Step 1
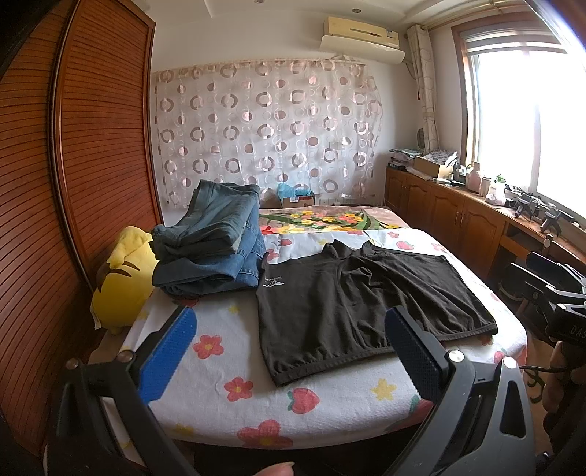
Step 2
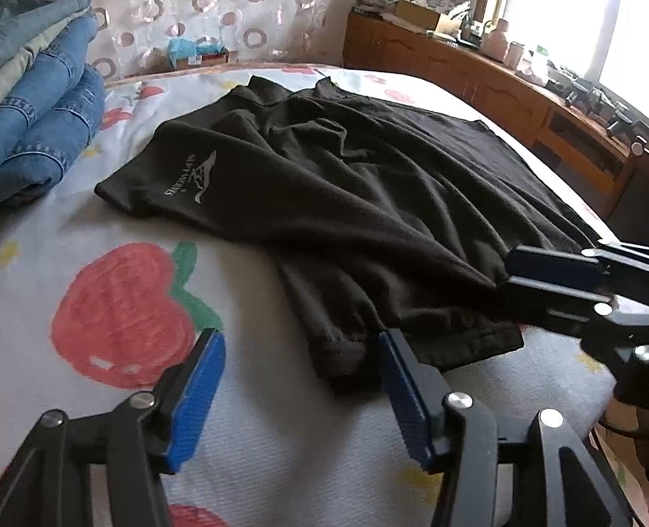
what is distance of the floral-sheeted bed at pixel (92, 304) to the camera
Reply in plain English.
I'd estimate 12.1 centimetres.
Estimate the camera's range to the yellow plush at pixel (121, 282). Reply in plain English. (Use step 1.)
Its depth is about 46.5 centimetres.
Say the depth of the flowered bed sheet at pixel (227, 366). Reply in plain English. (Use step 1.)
It's 23.7 centimetres away.
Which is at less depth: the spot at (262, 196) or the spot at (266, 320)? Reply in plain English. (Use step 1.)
The nearer one is the spot at (266, 320).
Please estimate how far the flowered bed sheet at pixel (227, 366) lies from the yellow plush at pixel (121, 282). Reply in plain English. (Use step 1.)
It's about 43.8 centimetres.
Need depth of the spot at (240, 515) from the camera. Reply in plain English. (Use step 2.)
The depth is 8.1 centimetres.
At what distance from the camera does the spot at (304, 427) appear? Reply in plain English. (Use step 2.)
Depth: 10.7 centimetres.
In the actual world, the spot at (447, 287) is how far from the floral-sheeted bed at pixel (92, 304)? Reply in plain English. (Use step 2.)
Best guess: 16.3 centimetres.
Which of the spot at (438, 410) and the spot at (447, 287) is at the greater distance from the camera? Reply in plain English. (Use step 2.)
That would be the spot at (447, 287).
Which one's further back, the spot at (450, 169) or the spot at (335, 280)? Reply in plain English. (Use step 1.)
I'd go with the spot at (450, 169).
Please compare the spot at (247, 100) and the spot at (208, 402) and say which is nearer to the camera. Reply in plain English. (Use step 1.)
Looks like the spot at (208, 402).
